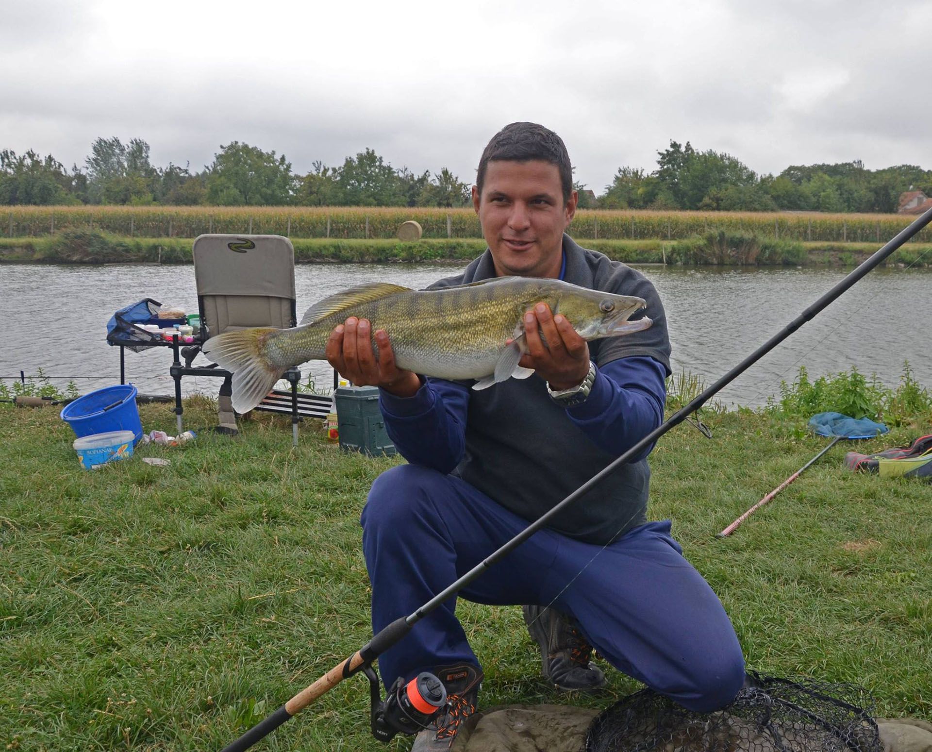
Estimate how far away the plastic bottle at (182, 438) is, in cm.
585.2
